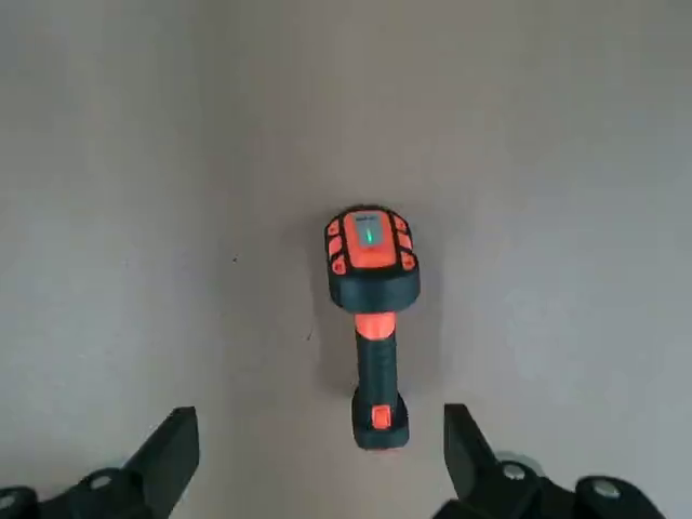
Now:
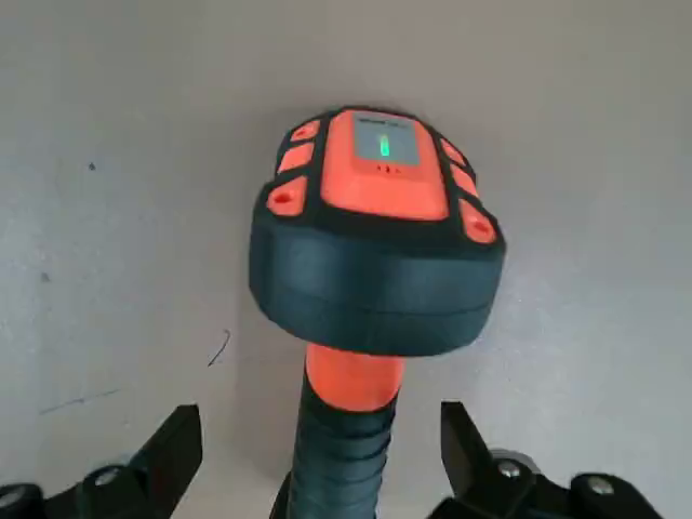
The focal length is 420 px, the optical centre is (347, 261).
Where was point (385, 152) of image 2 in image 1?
[370, 239]
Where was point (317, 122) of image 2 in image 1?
[337, 221]
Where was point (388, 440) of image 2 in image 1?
[395, 347]
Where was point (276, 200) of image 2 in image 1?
[335, 267]
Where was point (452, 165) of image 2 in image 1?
[398, 233]
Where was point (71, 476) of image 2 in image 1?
[246, 412]
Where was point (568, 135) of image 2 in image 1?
[454, 198]
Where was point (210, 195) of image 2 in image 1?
[292, 260]
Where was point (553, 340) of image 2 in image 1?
[472, 295]
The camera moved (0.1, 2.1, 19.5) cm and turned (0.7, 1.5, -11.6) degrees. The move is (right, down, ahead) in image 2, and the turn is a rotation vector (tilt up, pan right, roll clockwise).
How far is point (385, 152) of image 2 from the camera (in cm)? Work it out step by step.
Same point in image 1: (370, 239)
Lens distortion: small
Without the rotation = (370, 239) rotated by (-0.7, -1.5, 11.6) degrees = (362, 248)
Parallax in y = 248 - 152 = 96 px
Pixels from centre = 248 - 261 = -13 px
Depth = (focal length · move down - pixels from centre · move ahead) / parallax = (420 · 2.1 - (-13) · 19.5) / 96 = (882 - (-253.5)) / 96 = 1135.5 / 96 = 11.8 cm
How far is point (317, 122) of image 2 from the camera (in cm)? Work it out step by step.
Same point in image 1: (337, 221)
Lens distortion: small
Without the rotation = (337, 221) rotated by (-0.7, -1.5, 11.6) degrees = (334, 224)
Parallax in y = 224 - 122 = 102 px
Pixels from centre = 224 - 261 = -37 px
Depth = (focal length · move down - pixels from centre · move ahead) / parallax = (420 · 2.1 - (-37) · 19.5) / 102 = (882 - (-721.5)) / 102 = 1603.5 / 102 = 15.7 cm
